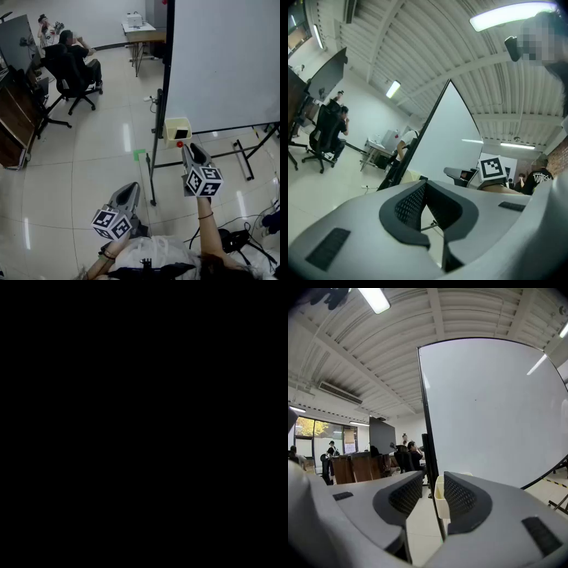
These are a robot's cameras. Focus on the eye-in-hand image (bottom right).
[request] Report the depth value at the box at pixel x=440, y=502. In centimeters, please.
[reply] The estimated depth of the box at pixel x=440, y=502 from the camera is 17.2 centimeters.
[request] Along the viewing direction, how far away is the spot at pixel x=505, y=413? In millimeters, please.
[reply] The estimated depth of the spot at pixel x=505, y=413 from the camera is 238 millimeters.
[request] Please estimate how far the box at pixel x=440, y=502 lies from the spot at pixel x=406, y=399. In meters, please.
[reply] Measured in 3D, the distance from the box at pixel x=440, y=502 to the spot at pixel x=406, y=399 is 3.401 meters.
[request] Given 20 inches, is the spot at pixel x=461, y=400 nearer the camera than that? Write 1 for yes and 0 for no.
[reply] 1
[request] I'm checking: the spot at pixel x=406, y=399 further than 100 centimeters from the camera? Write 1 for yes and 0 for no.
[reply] 1
